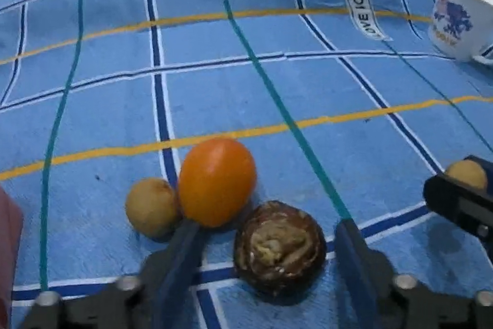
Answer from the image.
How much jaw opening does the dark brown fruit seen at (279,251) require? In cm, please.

3.6 cm.

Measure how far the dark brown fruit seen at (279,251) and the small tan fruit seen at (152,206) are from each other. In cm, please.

5.6 cm.

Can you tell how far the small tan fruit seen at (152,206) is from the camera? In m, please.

0.115 m.

